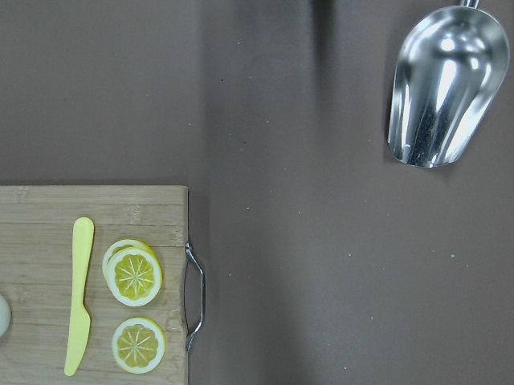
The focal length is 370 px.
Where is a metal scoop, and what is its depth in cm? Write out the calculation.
Location: (452, 64)
Edges: (398, 58), (487, 107)
Size in the image = √((487 − 398)² + (107 − 58)²) = 102 px
True size ≈ 9.4 cm
Depth = focal length × true size / size in the image = 370 × 9.4 / 102 = 34.1 cm
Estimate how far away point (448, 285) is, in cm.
37.5
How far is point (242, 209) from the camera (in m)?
0.397
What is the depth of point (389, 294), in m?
0.381
